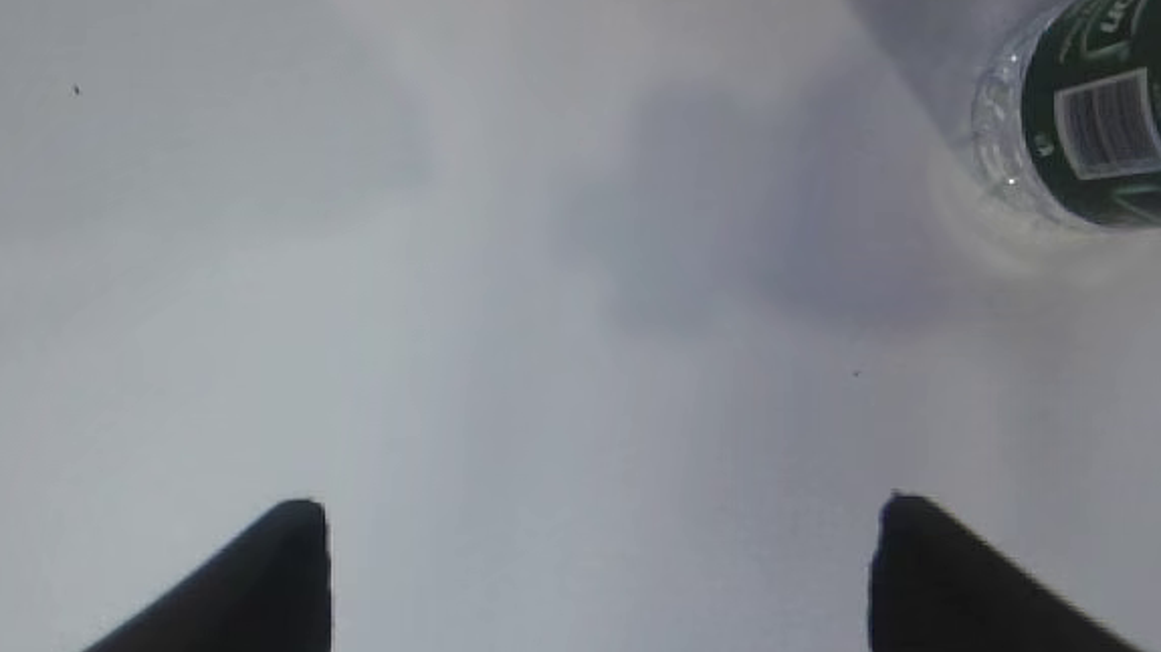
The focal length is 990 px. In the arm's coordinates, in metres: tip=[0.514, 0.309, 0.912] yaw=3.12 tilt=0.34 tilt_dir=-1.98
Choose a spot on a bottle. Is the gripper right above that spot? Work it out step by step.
Bottle: at (1101, 103)
Spot straight below the gripper: (522, 405)
Gap right in the image ≈ 0.116 m
Gap up in the image ≈ 0.072 m
Image right, in the arm's axes = (cos(yaw), sin(yaw)) = (cos(3.12), sin(3.12)) = (-1.000, 0.022)
Image up, in the arm's axes = (-sin(yaw), cos(yaw)) = (-0.022, -1.000)
Move = gap right × image right + gap up × image up = 0.116 × (-1.000, 0.022) + 0.072 × (-0.022, -1.000) = (-0.118, -0.069) m
New position = tip + move = (0.514, 0.309) + (-0.118, -0.069) = (0.396, 0.240) m
Length of the move = √((-0.118)² + (-0.069)²) = 0.137 m
Lined up (within 0.02 m)? 0.137 ≥ 0.02, so no
